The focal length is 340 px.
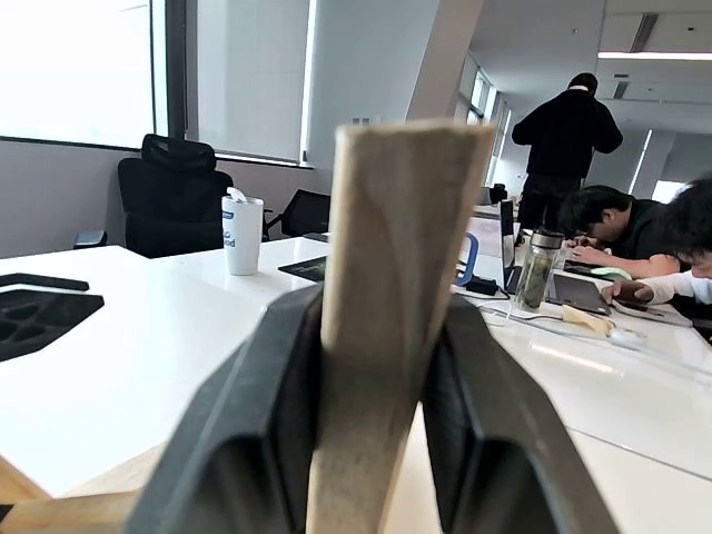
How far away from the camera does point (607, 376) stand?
0.533 meters

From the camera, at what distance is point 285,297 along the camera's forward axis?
7.7cm

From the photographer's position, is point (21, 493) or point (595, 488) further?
point (21, 493)

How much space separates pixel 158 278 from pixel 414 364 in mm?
672

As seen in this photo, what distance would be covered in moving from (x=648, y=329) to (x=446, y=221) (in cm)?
95.6

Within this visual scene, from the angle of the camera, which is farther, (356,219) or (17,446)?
(17,446)

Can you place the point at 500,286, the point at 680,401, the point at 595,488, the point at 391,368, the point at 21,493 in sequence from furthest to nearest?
the point at 500,286, the point at 680,401, the point at 21,493, the point at 391,368, the point at 595,488

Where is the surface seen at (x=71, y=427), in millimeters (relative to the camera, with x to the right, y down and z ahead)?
(-249, 125, 289)

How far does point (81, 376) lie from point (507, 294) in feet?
2.731

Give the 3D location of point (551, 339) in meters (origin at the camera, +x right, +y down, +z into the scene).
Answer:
(0.352, 0.107, 0.634)

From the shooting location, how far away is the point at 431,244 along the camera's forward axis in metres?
0.061

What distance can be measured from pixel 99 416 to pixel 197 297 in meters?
0.288

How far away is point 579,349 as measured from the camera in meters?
0.614

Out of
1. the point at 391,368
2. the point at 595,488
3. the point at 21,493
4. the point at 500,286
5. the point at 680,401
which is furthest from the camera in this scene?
the point at 500,286

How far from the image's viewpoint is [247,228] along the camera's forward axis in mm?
745

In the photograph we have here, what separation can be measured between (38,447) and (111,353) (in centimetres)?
14.2

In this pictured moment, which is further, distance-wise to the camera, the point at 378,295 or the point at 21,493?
the point at 21,493

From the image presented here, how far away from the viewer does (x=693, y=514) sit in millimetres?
299

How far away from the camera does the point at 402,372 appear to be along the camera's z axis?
0.227ft

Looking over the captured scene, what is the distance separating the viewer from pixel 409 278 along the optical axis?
0.063 m

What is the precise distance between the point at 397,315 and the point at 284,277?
0.690 meters

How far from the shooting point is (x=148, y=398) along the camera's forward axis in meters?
0.336

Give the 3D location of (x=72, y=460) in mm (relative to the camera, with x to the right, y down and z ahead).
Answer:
(-226, 138, 262)
